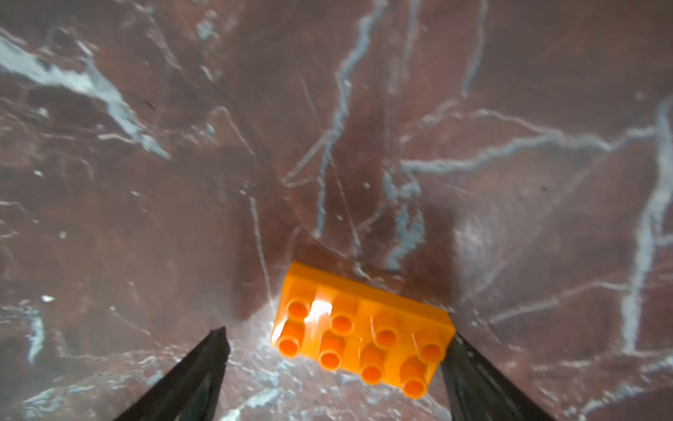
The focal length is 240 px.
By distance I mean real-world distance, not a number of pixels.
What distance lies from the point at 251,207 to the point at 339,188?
0.04 metres

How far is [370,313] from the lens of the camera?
0.274ft

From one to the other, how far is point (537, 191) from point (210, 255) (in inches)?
4.85

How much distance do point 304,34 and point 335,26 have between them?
0.01 m

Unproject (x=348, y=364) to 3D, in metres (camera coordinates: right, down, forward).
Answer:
(0.007, 0.055, 0.088)

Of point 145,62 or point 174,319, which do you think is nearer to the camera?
point 145,62

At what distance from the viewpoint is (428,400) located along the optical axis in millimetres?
106

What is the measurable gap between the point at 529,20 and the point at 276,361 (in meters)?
0.15

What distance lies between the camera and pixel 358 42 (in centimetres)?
7.3

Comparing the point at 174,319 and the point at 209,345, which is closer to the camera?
the point at 209,345

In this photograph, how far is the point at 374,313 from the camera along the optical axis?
0.08 metres

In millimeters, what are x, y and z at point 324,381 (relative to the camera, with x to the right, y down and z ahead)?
(-3, 76, 110)

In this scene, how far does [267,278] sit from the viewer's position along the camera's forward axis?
3.88 inches

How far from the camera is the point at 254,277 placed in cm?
9.9

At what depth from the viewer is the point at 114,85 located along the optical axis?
0.09 metres

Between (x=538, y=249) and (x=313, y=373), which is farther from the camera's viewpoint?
(x=313, y=373)

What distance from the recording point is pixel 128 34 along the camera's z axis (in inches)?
3.14

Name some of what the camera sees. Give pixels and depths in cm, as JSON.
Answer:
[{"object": "loose orange brick", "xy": [360, 335], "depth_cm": 8.6}]
